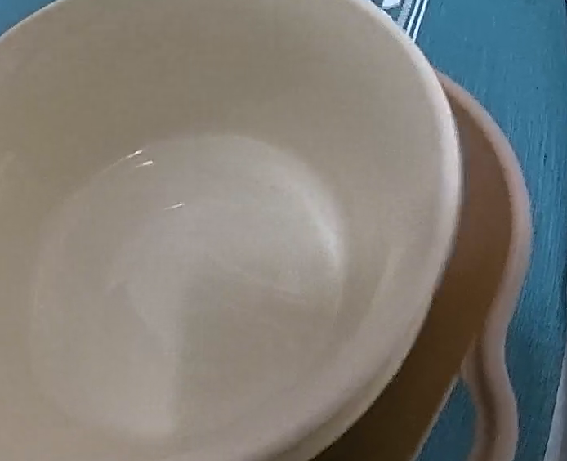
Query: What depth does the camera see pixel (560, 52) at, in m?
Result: approx. 0.190 meters
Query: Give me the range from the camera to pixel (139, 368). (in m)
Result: approx. 0.117 meters
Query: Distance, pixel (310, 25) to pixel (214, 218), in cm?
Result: approx. 5.8 centimeters
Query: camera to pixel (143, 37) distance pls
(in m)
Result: approx. 0.121 meters
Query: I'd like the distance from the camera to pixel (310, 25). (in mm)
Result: approx. 110 millimeters
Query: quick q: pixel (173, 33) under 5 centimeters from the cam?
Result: no
